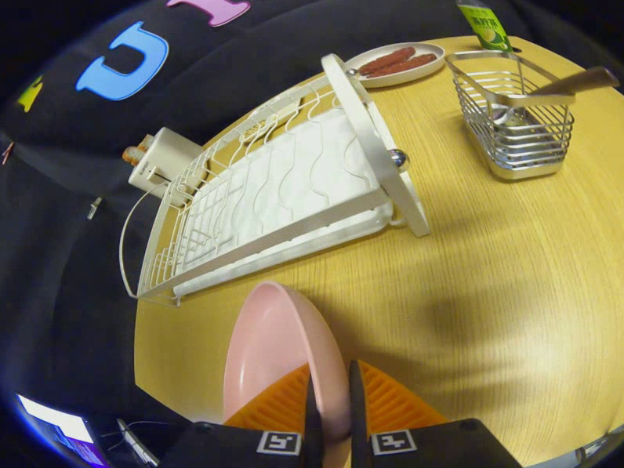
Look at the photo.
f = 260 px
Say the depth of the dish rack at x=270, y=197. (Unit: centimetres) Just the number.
33.4
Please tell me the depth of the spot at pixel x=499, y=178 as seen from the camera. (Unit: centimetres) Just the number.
17.7
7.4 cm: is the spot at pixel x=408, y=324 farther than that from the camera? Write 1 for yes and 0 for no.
1
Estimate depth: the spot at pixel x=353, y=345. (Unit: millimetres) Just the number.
185
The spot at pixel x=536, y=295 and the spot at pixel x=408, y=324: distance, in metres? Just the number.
0.101
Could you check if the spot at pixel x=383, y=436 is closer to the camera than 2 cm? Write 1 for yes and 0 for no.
0
